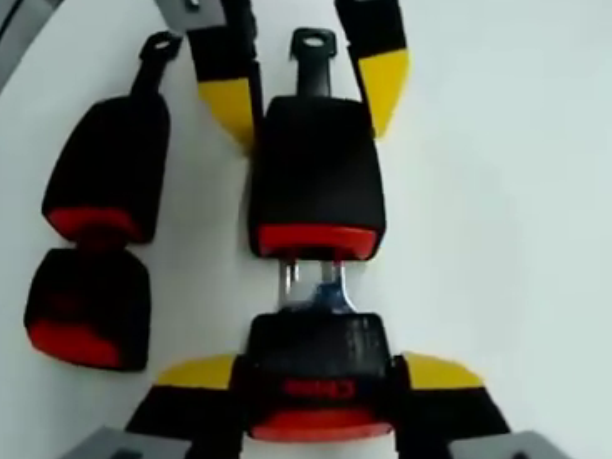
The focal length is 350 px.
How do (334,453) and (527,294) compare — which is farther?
(527,294)

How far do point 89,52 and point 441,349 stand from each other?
0.300m

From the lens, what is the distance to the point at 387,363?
0.365ft

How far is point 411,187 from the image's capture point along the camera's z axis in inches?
6.63

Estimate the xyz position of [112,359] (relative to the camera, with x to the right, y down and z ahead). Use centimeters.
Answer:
(-7.1, 5.0, 11.1)

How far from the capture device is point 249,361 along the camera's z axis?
0.111 m

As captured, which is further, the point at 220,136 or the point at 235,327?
the point at 220,136

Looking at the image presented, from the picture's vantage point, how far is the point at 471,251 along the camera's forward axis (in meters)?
0.156

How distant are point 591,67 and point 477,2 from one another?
0.132 meters

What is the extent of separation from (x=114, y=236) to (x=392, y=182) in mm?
131

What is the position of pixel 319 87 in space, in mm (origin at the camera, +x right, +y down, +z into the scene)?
(7, -77, 181)

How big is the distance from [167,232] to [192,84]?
0.315 feet

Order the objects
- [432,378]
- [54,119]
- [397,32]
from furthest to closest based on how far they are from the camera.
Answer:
[54,119], [397,32], [432,378]

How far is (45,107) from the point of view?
187mm

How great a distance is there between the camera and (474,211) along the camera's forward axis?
16.5 cm

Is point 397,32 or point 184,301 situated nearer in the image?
point 397,32

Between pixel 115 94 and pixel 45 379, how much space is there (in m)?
0.172

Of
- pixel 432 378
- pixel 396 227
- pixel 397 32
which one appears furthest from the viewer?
pixel 396 227

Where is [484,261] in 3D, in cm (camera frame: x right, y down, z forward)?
(8.6, 1.6, 15.4)

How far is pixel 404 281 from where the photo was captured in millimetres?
150

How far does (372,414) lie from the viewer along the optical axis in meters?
0.102

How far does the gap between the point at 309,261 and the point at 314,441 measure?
0.070 m

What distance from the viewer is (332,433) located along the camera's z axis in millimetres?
103
